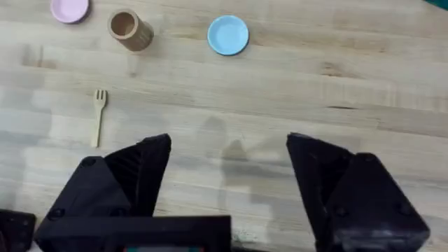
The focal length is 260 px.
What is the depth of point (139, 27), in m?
0.462
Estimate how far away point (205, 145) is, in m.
0.486
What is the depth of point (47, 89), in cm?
51.7
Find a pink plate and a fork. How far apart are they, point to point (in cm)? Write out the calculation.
Pink plate: at (68, 10), depth ≈ 52.3 cm
Fork: at (100, 95), depth ≈ 50.7 cm
Difference across the image ≈ 19.1 cm
Depth difference = 52.3 - 50.7 = 1.6 cm
Distance = √(difference across the image² + depth difference²) = √(19.1² + 1.6²) = 19.2 cm
